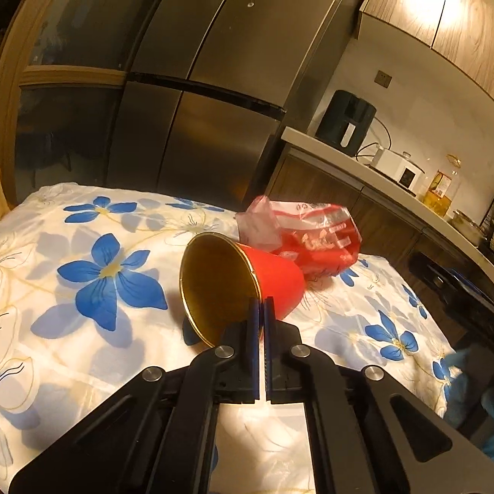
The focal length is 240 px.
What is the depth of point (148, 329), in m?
0.146
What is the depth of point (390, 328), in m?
0.270
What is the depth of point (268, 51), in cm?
52.9
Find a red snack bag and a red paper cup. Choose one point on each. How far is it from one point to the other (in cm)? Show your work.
Red snack bag: pixel (320, 237), depth: about 24.1 cm
Red paper cup: pixel (224, 273), depth: about 16.5 cm
Offset in the image plane: about 9.3 cm
Depth offset = 24.1 - 16.5 = 7.6 cm
Distance = sqrt(offset in the image plane^2 + depth offset^2) = sqrt(9.3^2 + 7.6^2) = 12.0 cm
